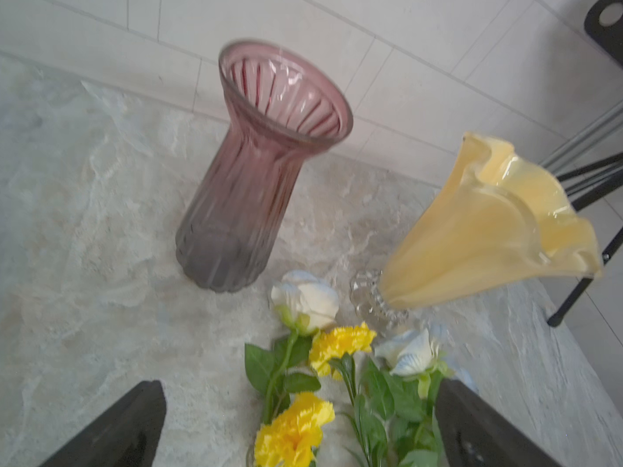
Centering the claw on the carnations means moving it 0.7 cm to the left and 14.6 cm down.
